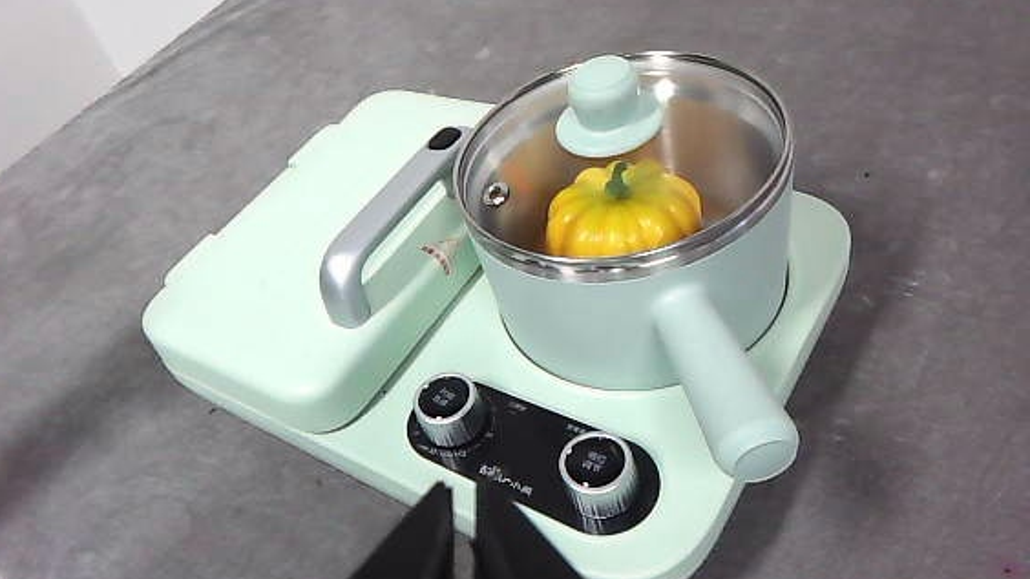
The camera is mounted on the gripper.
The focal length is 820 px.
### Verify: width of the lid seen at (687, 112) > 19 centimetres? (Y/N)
N.

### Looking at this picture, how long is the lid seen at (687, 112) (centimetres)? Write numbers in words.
Fifteen centimetres.

